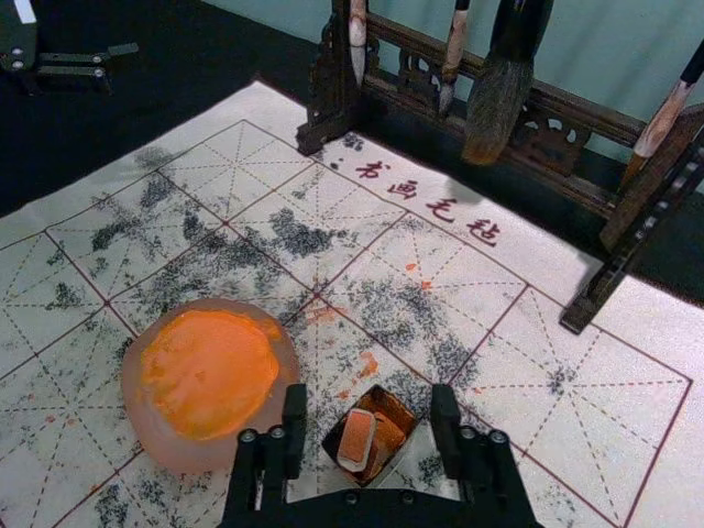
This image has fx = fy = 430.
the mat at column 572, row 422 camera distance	22.9 cm
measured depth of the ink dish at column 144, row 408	22.7 cm
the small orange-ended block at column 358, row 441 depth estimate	16.4 cm
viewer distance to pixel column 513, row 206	32.8 cm
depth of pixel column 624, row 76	32.5 cm
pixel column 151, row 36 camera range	53.5 cm
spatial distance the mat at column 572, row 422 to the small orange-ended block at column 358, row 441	13.4 cm
